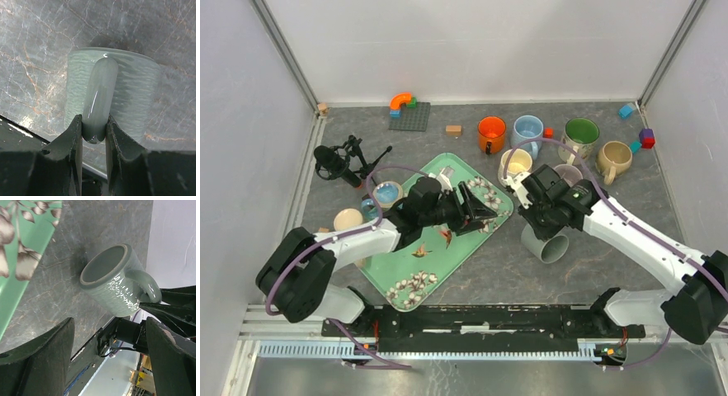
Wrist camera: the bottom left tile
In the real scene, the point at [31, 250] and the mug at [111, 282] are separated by 10 cm, point to point.
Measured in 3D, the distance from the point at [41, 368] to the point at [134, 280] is 17 cm.
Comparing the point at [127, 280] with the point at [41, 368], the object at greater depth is the point at [127, 280].
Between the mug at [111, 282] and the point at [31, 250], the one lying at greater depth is the mug at [111, 282].
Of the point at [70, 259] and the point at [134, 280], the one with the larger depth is the point at [70, 259].
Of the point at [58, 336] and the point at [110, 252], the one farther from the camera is the point at [110, 252].
